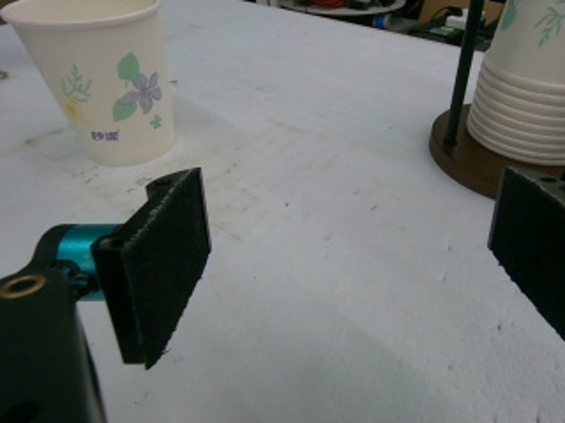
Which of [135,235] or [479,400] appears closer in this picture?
[135,235]

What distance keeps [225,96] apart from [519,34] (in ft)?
0.679

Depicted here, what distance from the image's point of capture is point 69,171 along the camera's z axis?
0.763 ft

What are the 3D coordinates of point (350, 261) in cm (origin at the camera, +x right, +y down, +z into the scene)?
(3.0, 2.2, 16.7)

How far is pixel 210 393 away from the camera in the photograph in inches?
5.02

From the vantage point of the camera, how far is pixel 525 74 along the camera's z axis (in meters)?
0.176

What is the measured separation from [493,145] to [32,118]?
307 millimetres

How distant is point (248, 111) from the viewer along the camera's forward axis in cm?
28.3

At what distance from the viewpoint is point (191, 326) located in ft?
0.485

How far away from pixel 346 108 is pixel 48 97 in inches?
9.16

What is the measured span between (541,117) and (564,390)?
129 millimetres

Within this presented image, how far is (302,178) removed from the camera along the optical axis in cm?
21.6

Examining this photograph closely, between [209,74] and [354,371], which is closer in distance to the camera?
[354,371]

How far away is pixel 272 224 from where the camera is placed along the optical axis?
18.8 cm

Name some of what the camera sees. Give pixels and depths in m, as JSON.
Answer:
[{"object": "paper cup", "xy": [105, 80], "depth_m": 0.199}]

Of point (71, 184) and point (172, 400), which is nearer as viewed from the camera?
point (172, 400)

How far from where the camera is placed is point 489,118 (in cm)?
20.1

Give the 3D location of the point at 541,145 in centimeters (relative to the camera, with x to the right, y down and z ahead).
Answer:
(13.5, -3.5, 18.8)
